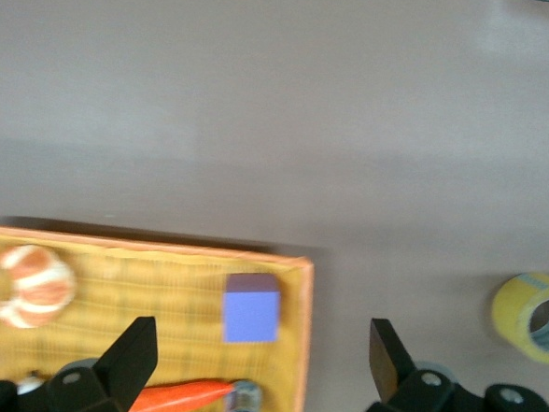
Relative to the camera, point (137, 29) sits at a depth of 0.421 metres.
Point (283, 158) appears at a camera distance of 0.452 metres.
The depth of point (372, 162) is 0.458 metres.
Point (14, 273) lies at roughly 0.409 metres from the camera.
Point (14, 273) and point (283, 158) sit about 0.332 metres from each other.
